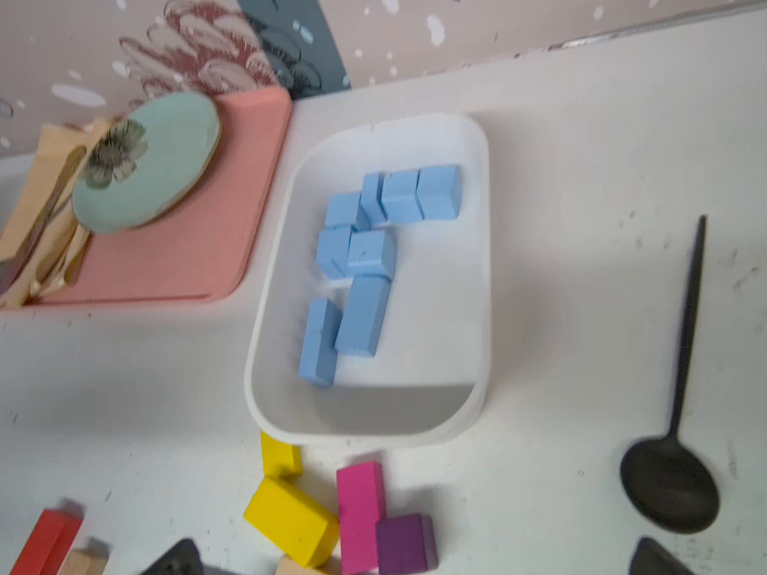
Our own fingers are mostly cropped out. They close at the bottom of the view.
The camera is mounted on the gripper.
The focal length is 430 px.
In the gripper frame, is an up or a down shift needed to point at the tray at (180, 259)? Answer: For pointing at the tray at (180, 259), the required vertical shift in gripper coordinates is down.
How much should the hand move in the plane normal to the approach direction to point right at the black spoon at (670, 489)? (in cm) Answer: To center the black spoon at (670, 489) on the tool axis, the gripper moves 14.0 cm to the right and 9.8 cm down.
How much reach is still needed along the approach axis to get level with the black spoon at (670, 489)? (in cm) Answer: Around 11.1 cm to go.
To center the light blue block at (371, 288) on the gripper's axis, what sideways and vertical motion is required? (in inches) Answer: Aligning the claw with the light blue block at (371, 288) in gripper coordinates takes 1.5 in to the left and 1.9 in down.
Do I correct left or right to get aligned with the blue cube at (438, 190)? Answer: Right, I think.
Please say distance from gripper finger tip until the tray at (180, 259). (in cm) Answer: About 43.8 cm straight-line.
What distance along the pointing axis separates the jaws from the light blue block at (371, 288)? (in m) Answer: 0.257 m in the pointing direction.
